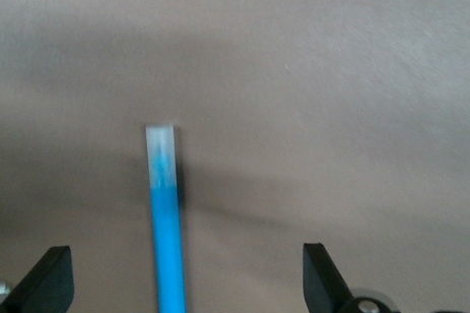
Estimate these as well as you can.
In the camera picture, the jaws need to travel toward the blue marker by going down.
The lateral offset of the blue marker from the gripper fingertips is 1.4 centimetres to the left.
The fingertips would draw even with the blue marker after a forward move of 5.3 centimetres.
